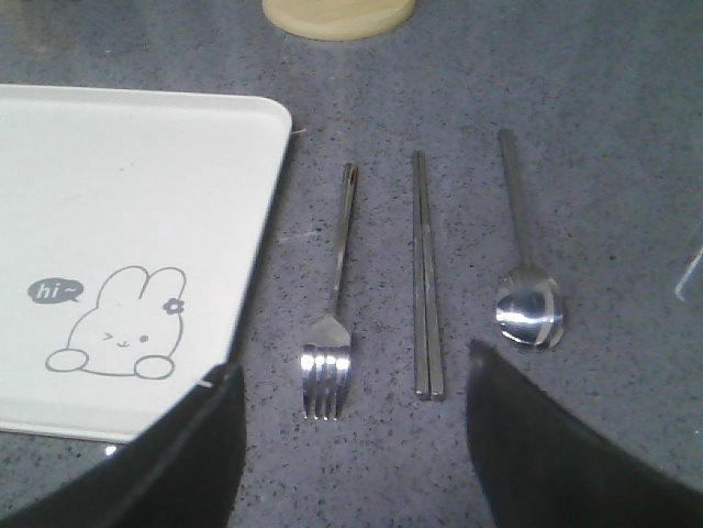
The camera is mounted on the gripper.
Centering the tool tip on the slim handle @ [506, 138] calls for a sideways translation of 4.3 inches right.
The distance between the camera and the spoon @ [531, 305] comes out to 11.8 inches.
To be in line with the fork @ [327, 343], the fingertips should slide 0.6 inches left.
In the tool frame, the up-or-down offset from the tool line to the slim handle @ [506, 138] is 0.4 inches up.
The distance between the camera and the fork @ [327, 343] comes out to 11.2 inches.
In the photo, the tray @ [135, 193] is found to the left of the gripper.
For alignment with the spoon @ [531, 305], the direction of travel is right.
